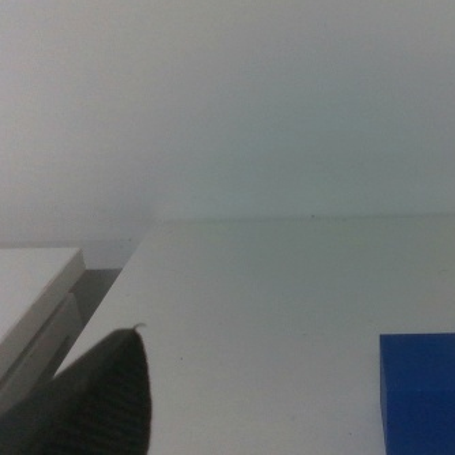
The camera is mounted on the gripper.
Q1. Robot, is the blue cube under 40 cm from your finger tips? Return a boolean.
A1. True

